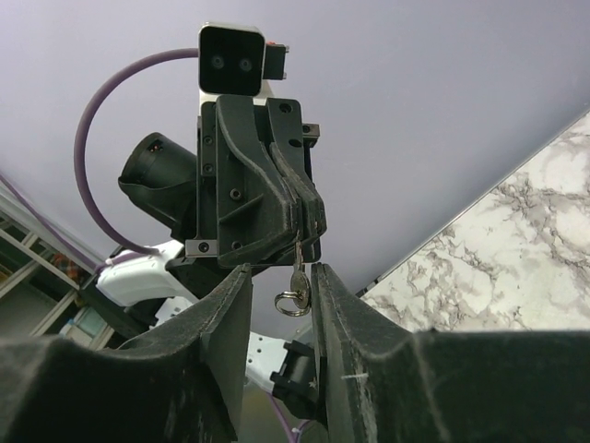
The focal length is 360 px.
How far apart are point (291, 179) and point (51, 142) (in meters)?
0.670

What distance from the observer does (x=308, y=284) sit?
136mm

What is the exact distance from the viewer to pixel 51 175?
0.665 meters

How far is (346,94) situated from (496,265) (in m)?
0.378

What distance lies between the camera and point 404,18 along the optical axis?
0.603 metres

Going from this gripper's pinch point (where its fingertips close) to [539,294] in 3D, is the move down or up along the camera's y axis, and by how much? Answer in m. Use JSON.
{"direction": "down", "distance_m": 0.071}

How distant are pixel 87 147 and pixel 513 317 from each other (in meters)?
0.738

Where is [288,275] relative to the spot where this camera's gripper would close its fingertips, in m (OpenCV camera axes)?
(-0.015, 0.092, 0.642)

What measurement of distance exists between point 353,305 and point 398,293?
60.5cm

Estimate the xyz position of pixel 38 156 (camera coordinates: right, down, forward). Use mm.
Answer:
(-473, -123, 650)

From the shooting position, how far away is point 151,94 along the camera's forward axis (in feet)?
2.039

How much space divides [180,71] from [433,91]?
448 mm

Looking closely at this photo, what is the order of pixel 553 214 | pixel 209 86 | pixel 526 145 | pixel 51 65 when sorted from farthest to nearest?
1. pixel 526 145
2. pixel 51 65
3. pixel 553 214
4. pixel 209 86

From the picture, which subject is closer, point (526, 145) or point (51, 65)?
point (51, 65)

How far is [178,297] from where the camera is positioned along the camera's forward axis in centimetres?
50.6

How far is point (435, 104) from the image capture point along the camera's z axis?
25.95 inches

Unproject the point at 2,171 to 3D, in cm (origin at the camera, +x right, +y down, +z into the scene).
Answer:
(-54.4, -9.7, 65.7)

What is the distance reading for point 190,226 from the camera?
0.301m

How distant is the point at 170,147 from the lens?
286 mm

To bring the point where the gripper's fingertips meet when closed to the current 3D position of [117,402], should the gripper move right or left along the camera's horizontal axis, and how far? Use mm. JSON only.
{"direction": "left", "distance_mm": 17}

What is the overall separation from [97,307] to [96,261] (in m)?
0.277

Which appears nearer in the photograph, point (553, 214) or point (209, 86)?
point (209, 86)

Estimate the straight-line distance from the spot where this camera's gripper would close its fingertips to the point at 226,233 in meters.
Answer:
0.059

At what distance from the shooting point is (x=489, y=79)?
2.120ft

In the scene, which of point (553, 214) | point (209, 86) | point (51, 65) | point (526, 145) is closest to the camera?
point (209, 86)

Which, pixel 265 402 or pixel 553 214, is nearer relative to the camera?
pixel 553 214

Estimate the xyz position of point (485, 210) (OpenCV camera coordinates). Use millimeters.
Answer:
(335, -24, 642)
